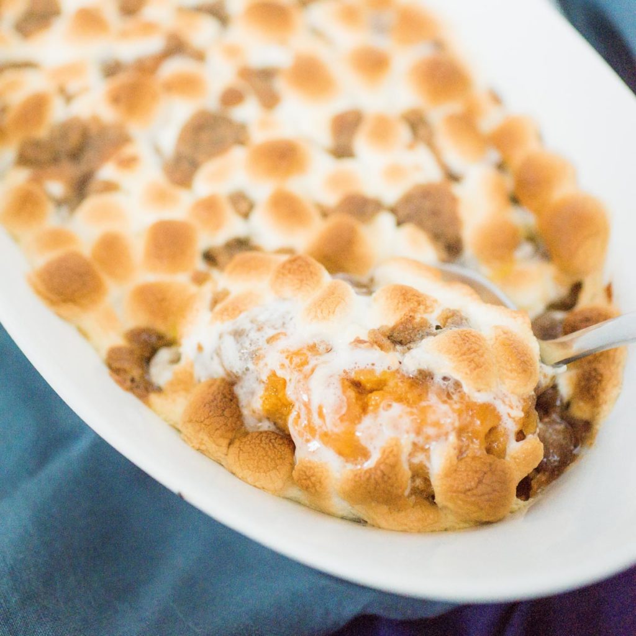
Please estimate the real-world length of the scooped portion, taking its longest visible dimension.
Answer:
Approximately 0.081 m
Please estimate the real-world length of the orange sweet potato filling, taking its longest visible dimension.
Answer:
Approximately 0.059 m
